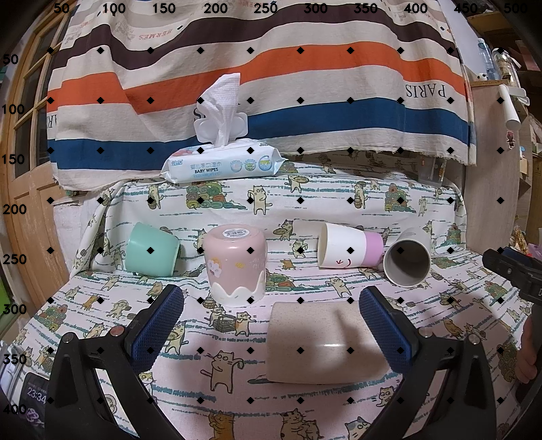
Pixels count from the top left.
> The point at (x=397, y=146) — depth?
35.2 centimetres
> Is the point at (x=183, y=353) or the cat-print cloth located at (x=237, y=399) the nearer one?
the cat-print cloth located at (x=237, y=399)
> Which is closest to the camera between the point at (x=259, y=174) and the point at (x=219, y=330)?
the point at (x=219, y=330)
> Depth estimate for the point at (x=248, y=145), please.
34.7 centimetres
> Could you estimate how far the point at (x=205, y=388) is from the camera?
13.8 centimetres
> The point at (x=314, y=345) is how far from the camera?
12.9 centimetres
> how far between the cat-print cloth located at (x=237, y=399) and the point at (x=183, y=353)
7.8 centimetres
